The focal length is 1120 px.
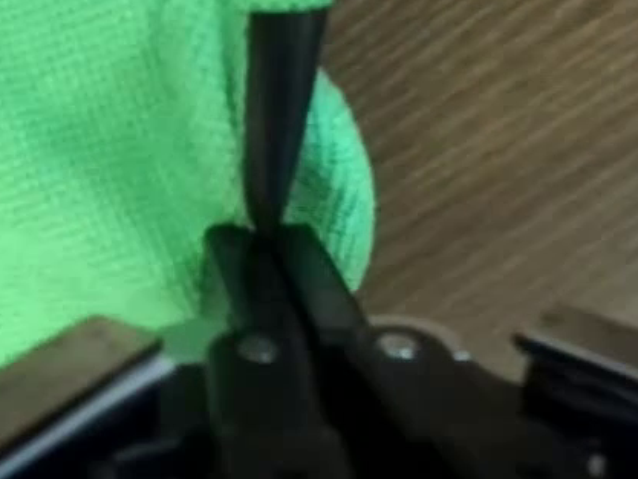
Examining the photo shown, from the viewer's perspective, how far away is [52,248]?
20.8cm

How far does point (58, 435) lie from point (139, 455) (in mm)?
12

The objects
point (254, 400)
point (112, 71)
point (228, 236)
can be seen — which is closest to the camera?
point (254, 400)

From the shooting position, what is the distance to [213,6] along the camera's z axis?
17.5 centimetres

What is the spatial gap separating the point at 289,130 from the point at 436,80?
0.207ft

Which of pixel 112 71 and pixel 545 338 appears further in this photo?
pixel 112 71

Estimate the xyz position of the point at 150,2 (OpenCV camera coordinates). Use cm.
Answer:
(-2.8, -4.0, 18.6)

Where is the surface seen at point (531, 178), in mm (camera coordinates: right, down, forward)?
(40, -12, 230)

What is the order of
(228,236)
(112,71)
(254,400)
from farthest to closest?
(112,71) → (228,236) → (254,400)

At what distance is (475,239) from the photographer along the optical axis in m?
0.234

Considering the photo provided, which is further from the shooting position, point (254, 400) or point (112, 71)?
point (112, 71)

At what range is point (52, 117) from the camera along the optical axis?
0.650ft

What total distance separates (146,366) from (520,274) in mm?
132

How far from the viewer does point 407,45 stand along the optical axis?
21.8 cm

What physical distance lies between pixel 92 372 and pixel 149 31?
0.291 ft

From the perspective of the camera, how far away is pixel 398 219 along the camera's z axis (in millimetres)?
231

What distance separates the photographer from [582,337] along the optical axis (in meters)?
0.130

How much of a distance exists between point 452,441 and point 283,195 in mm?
68

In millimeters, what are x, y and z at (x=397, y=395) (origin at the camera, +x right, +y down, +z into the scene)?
(7, 16, 120)

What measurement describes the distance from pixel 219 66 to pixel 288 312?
0.053m

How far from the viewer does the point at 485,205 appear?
231 millimetres

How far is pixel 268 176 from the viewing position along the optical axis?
0.168 meters
